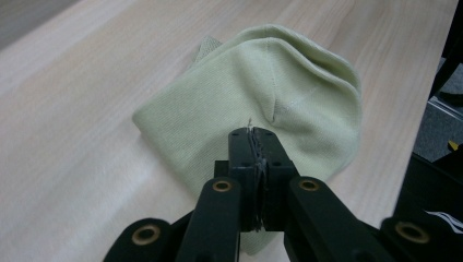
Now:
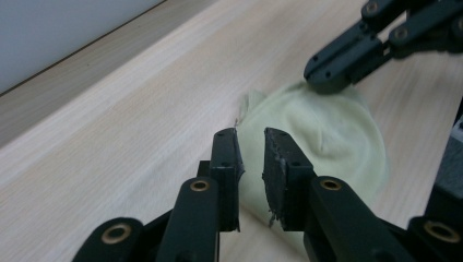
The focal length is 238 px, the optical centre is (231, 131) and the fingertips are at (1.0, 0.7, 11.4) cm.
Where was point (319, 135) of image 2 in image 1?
[272, 102]
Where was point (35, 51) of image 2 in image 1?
out of view
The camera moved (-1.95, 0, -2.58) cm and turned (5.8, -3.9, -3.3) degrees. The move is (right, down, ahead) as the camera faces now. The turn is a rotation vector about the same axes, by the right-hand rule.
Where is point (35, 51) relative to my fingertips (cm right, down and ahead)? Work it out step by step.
In image 1: out of view, so can't triangulate
Estimated depth: about 14.1 cm
Right of the camera: about -11.8 cm
Down from the camera: about -4.8 cm
From the fingertips = (right, down, depth) - fingertips = (-11.8, -4.8, 14.1) - (1.0, 0.7, 11.4) = (-12.8, -5.5, 2.7) cm
Is that point where the fingertips would close? no
